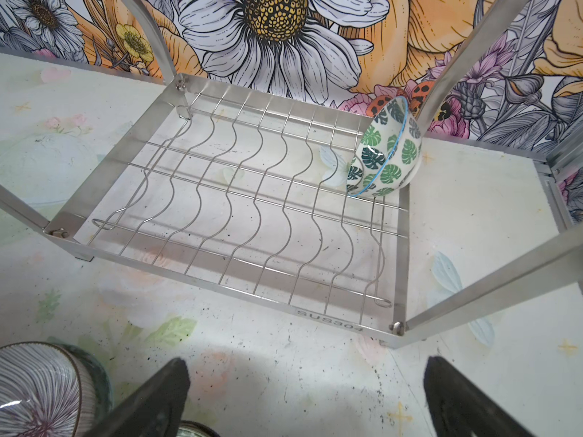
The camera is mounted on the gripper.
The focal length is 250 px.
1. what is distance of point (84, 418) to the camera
about 183 mm
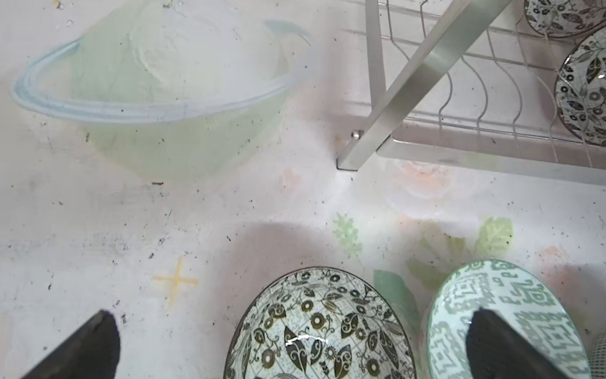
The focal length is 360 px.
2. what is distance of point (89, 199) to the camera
about 282 mm
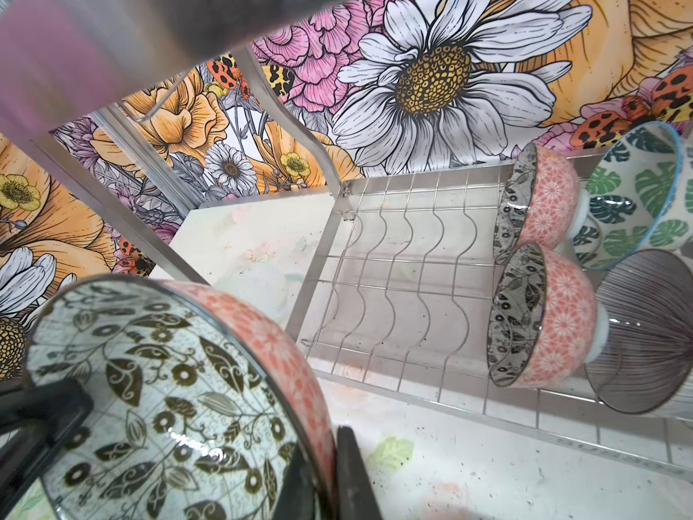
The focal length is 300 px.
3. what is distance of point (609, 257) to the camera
about 309 mm
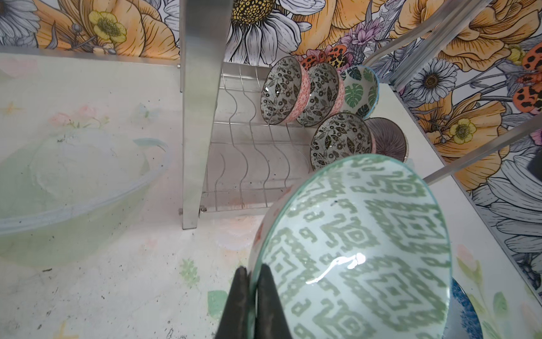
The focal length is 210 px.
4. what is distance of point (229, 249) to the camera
about 319 mm
